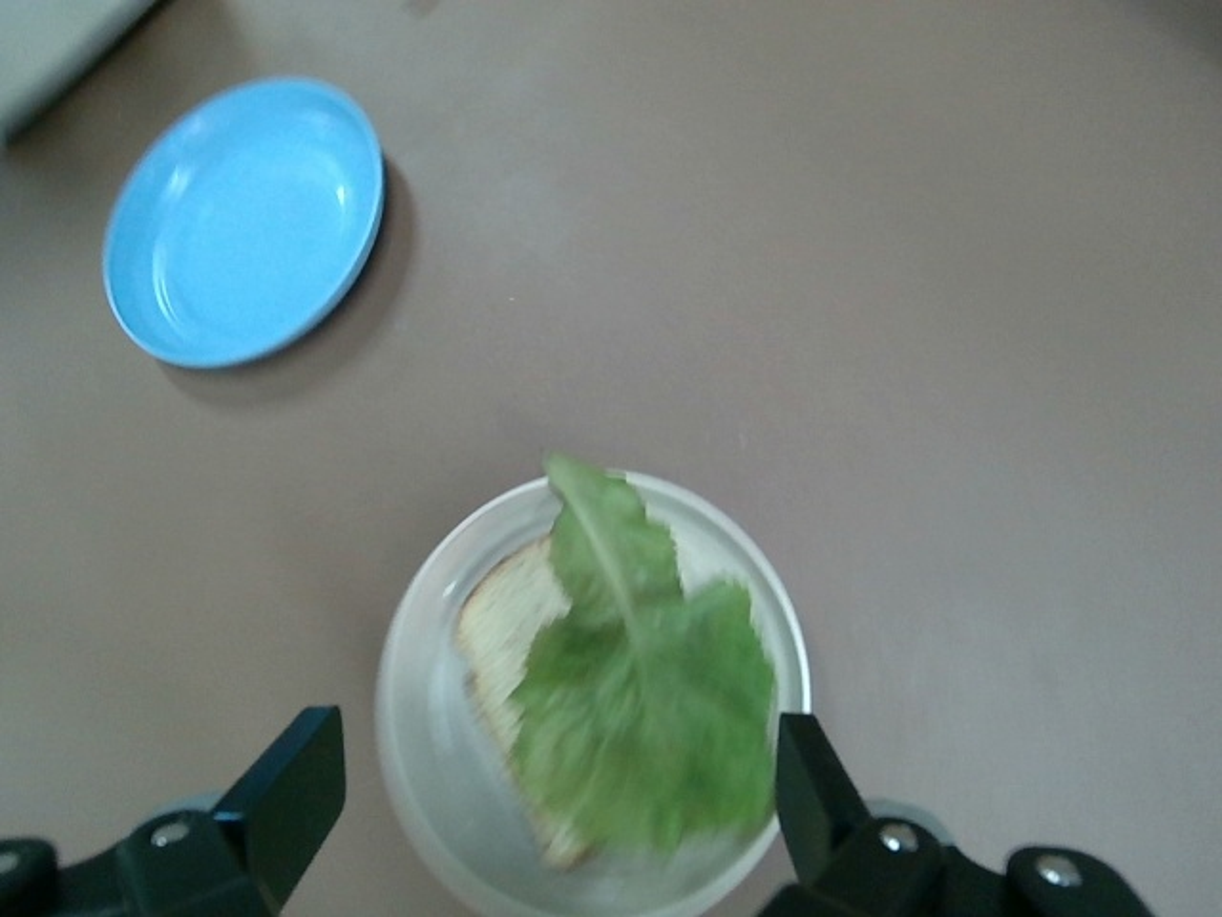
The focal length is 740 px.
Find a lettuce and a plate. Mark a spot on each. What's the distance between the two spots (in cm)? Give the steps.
Lettuce: pixel (642, 700), depth ≈ 26.6 cm
Plate: pixel (411, 707), depth ≈ 35.3 cm
Offset in the image plane ≈ 11.2 cm
Depth offset = 35.3 - 26.6 = 8.7 cm
Distance = √(offset in the image plane² + depth offset²) = √(11.2² + 8.7²) = 14.2 cm
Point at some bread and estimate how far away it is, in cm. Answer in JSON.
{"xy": [495, 629], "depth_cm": 35.9}
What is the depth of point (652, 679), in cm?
26.5
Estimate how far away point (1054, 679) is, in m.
0.309
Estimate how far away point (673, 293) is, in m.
0.397
